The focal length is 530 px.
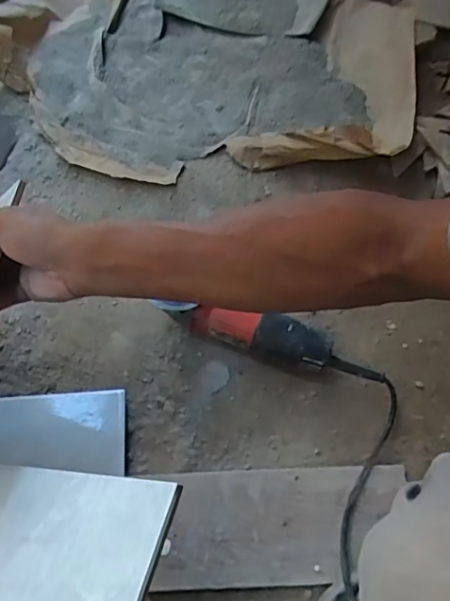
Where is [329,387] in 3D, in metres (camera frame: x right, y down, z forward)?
(0.140, 0.115, 0.724)

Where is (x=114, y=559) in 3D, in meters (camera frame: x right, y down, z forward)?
(-0.061, 0.142, 0.302)

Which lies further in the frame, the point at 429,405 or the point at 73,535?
the point at 429,405

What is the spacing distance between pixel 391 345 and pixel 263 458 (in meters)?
0.248

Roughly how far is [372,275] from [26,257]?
10.00 inches

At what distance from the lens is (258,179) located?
3.070 ft

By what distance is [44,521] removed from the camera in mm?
360

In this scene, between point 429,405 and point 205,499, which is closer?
point 205,499

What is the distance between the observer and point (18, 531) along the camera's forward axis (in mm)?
370

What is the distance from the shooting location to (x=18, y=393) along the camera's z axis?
669 millimetres

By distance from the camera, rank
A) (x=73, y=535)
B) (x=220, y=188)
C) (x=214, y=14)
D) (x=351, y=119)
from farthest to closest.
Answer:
(x=214, y=14) → (x=351, y=119) → (x=220, y=188) → (x=73, y=535)

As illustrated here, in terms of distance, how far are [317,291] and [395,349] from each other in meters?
0.421

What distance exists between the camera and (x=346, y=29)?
1172 millimetres

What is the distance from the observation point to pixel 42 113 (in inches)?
37.30

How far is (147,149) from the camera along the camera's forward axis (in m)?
0.926

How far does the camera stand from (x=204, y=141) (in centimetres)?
96.2

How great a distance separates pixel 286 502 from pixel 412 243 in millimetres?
398

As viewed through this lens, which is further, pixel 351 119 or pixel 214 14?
pixel 214 14

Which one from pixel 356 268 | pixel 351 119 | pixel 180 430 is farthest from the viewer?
pixel 351 119

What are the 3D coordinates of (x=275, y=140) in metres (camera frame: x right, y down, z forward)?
(0.087, -0.280, 0.910)

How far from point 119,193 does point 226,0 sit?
0.636 metres

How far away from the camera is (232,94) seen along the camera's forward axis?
1042mm

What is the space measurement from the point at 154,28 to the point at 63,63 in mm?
232
